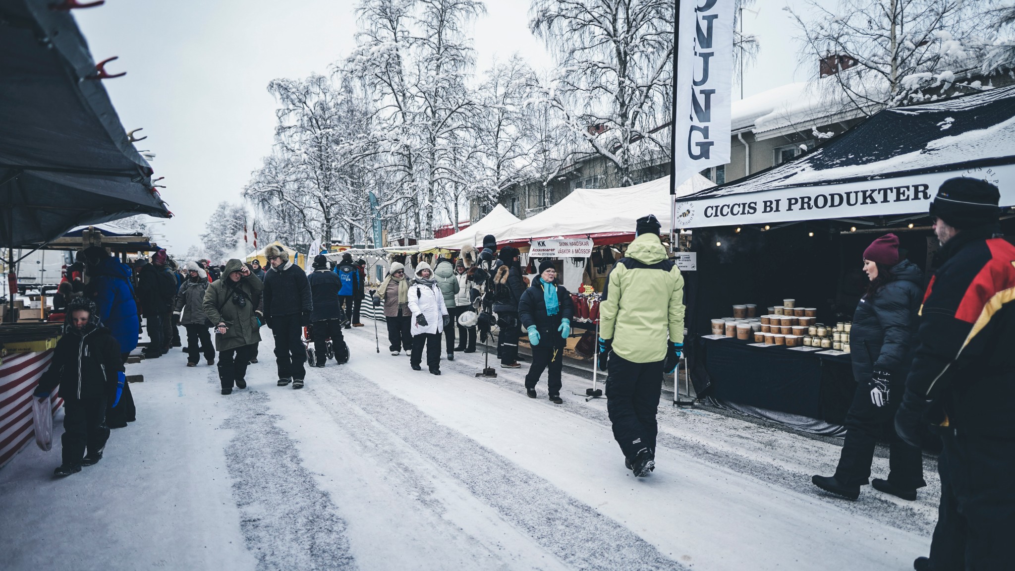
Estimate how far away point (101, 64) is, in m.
2.162
